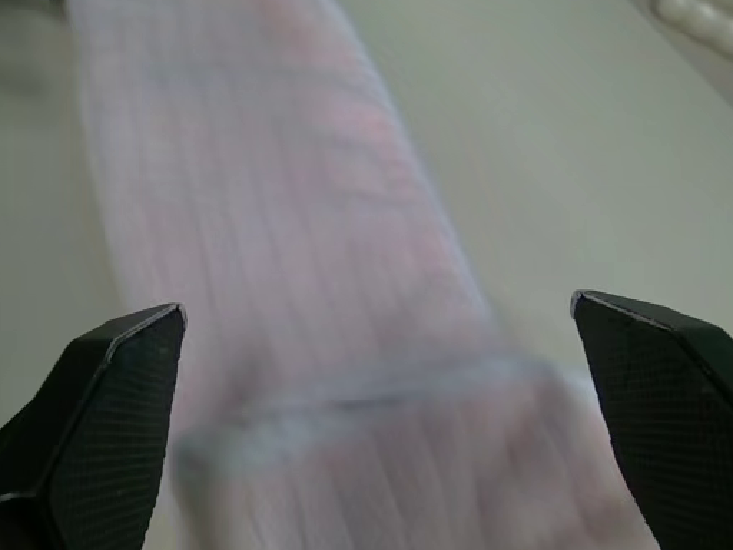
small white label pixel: not in the image
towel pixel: [304, 285]
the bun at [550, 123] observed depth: not in view
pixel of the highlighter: not in the image
